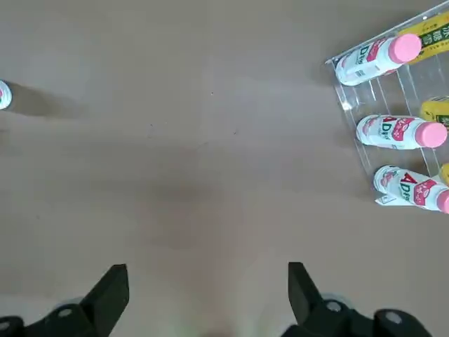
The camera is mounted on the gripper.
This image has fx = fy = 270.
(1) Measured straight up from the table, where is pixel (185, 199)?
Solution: 0.0 inches
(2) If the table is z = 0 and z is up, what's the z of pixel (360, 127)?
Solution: 1.0 inches
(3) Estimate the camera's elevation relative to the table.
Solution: 24.6 inches
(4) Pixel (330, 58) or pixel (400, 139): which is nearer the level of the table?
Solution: pixel (330, 58)
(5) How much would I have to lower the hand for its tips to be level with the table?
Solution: 19.0 inches
